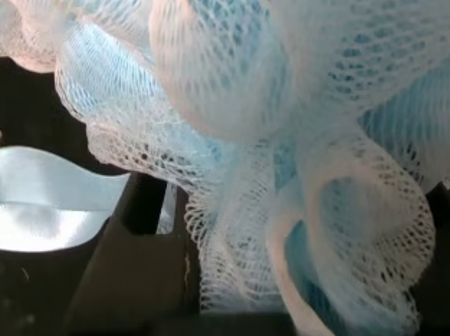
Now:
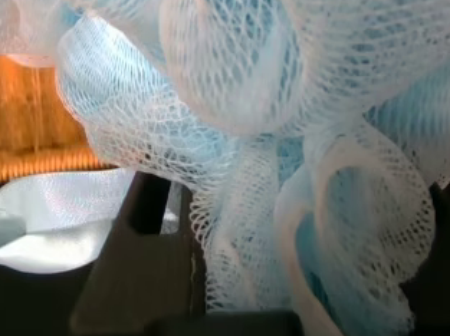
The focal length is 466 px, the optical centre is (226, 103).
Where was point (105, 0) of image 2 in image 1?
moved
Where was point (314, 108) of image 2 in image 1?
moved
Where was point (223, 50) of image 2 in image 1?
moved
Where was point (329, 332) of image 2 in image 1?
moved
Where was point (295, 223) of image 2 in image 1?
moved
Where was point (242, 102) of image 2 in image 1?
moved
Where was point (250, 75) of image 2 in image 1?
moved
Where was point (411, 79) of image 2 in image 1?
moved
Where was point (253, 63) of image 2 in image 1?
moved
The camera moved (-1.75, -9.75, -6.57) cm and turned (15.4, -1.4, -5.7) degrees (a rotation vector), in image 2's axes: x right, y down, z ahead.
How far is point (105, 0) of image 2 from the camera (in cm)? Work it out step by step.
Same point in image 1: it moved, so can't triangulate
Depth ≈ 7.0 cm
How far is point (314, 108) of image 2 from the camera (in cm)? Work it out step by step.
Same point in image 1: it moved, so can't triangulate
Depth ≈ 6.9 cm
